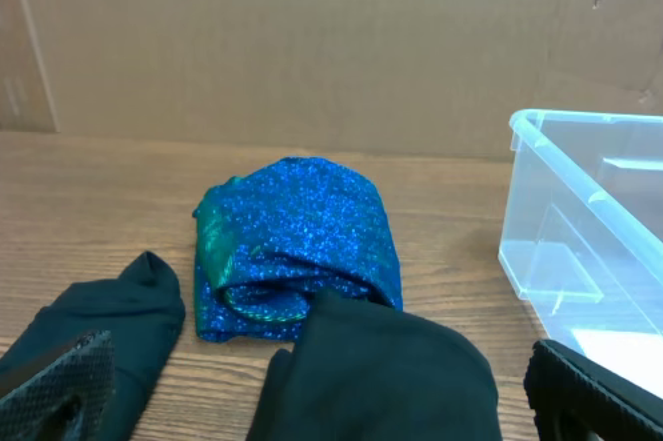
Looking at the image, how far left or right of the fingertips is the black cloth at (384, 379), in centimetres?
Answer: 3.6 to the right
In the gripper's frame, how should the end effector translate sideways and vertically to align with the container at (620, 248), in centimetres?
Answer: 16.2 to the right and 5.1 down
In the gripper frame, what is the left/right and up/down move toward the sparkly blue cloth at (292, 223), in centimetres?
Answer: 1.9 to the left and 8.2 down
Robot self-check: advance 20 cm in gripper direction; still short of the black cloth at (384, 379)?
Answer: No.
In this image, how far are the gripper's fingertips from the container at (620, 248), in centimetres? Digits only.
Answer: 21.2
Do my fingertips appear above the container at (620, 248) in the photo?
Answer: No.
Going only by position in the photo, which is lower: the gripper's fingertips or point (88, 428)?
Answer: Point (88, 428).
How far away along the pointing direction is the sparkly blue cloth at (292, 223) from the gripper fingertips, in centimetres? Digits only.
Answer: 20.9
